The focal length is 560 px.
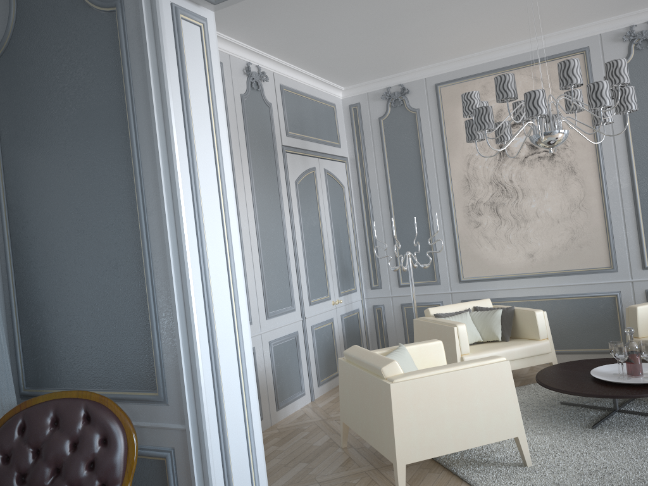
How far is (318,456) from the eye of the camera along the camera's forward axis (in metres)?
3.29

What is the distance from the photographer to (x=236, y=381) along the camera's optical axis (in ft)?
6.79

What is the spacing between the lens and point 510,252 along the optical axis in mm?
4910

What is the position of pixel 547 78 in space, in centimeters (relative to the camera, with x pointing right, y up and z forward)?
(188, 130, 472)

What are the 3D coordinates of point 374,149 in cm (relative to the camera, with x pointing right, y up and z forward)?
(50, 82, 547)

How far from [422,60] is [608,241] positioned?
2.18 meters

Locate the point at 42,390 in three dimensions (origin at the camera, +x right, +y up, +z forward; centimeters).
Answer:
(-114, -64, 227)

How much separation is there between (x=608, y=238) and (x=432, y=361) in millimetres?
2099

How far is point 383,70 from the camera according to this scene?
511 cm

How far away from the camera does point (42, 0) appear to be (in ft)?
7.19

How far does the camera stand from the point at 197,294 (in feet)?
6.36

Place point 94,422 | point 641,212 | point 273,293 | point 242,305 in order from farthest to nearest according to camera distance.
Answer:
point 641,212 > point 273,293 > point 242,305 > point 94,422

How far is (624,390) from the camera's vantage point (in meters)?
3.09

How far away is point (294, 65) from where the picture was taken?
468cm

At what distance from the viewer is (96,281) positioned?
6.89 ft

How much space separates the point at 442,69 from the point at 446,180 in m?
1.01

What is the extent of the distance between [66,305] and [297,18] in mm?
2449

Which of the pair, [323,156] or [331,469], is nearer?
[331,469]

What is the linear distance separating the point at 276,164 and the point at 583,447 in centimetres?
281

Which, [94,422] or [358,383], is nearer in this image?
[94,422]

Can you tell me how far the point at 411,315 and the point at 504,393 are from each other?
8.38 ft

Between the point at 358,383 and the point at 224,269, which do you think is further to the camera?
the point at 358,383

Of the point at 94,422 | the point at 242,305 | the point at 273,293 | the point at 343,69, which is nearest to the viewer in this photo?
the point at 94,422
